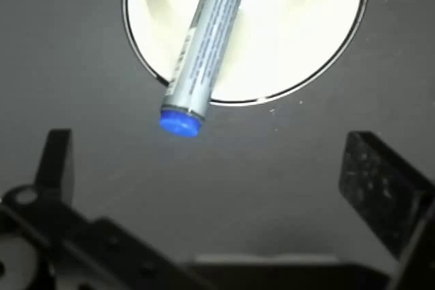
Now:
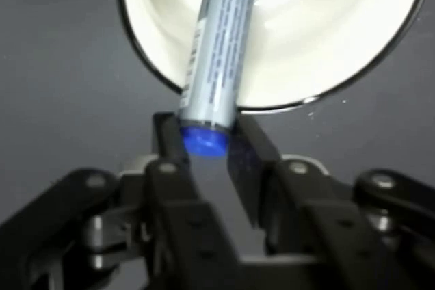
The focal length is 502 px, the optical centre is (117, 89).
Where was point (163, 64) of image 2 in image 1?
[153, 60]
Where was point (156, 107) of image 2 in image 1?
[143, 94]
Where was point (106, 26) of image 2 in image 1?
[107, 22]
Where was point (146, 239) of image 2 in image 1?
on the gripper
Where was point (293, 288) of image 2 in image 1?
on the gripper
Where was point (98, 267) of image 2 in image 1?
on the gripper
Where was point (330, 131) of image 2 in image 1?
[287, 127]
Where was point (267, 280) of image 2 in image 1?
on the gripper
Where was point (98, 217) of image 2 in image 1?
on the gripper
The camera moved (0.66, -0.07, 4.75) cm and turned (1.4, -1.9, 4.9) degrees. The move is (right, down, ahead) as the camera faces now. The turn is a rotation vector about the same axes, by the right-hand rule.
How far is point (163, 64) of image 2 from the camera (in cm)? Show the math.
In image 1: (153, 60)
Lens distortion: small
Corrected for the turn = (153, 60) rotated by (-1.4, 1.9, -4.9) degrees = (168, 69)
Shift in x = 168 - 163 = 5 px, too small to triangulate
Estimated depth ~ 17.7 cm
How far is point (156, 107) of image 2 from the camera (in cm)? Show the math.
In image 1: (143, 94)
Lens distortion: small
Corrected for the turn = (143, 94) rotated by (-1.4, 1.9, -4.9) degrees = (161, 103)
Shift in x = 161 - 156 = 5 px, too small to triangulate
Estimated depth ~ 28.2 cm
